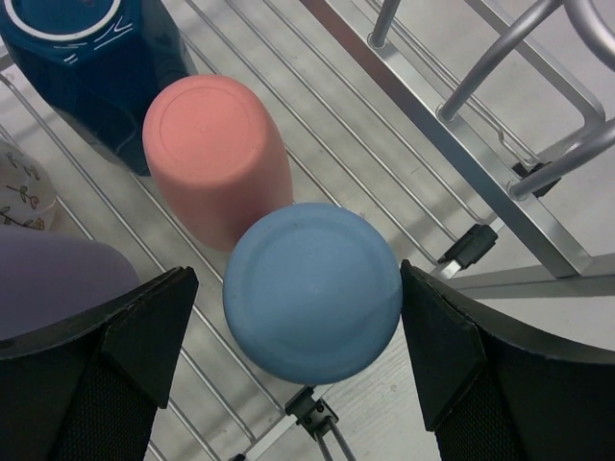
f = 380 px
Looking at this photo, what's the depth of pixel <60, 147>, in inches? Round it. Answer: About 12 inches from the camera.
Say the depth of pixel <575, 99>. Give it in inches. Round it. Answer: Around 10 inches.
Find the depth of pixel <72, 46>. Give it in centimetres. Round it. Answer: It's 15 centimetres away.
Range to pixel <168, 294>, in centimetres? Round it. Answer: Maybe 13 centimetres.
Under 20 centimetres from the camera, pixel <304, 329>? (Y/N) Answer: Y
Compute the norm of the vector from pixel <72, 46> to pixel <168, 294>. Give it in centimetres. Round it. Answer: I get 11 centimetres.
